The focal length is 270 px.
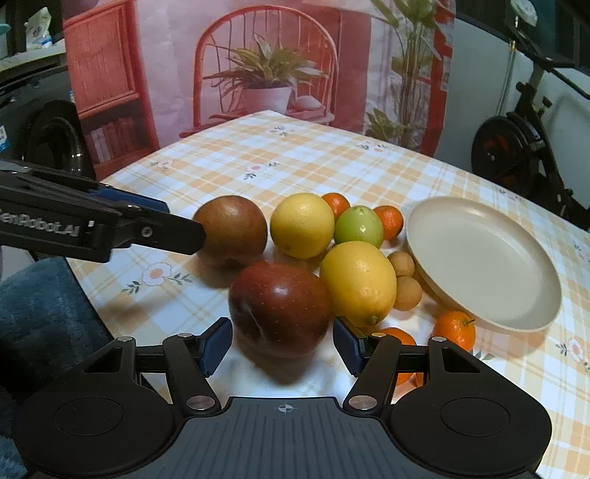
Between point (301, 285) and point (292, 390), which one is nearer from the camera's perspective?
point (301, 285)

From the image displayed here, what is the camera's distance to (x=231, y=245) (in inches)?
8.22

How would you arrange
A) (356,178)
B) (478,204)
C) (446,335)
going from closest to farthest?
(446,335)
(478,204)
(356,178)

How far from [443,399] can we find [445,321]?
0.464 ft

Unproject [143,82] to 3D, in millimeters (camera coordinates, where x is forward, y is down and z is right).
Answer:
(522, -444, -351)

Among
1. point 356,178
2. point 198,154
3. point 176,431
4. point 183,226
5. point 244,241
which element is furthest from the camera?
point 198,154

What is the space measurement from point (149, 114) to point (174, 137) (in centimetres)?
10.1

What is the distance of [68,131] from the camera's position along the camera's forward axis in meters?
0.803

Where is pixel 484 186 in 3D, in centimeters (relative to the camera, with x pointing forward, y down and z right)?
(37.1, -12.4, 34.9)

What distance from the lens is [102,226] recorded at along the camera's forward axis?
77 mm

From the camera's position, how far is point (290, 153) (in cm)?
42.6

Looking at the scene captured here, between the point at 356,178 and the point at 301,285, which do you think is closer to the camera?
the point at 301,285

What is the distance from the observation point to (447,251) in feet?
0.808

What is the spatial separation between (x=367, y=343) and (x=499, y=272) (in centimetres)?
23.1

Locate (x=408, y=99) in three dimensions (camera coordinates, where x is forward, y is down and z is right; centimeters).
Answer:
(76.7, -55.4, 43.6)

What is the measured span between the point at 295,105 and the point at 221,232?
65.4cm

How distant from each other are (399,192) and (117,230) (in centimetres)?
34.1

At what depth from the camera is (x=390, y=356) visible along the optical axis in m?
0.080

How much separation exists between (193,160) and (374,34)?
26.90 inches

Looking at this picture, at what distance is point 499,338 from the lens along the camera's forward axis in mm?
174

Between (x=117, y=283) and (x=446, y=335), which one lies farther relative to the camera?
(x=117, y=283)

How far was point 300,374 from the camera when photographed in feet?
0.562

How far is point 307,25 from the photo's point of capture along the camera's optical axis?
540 millimetres
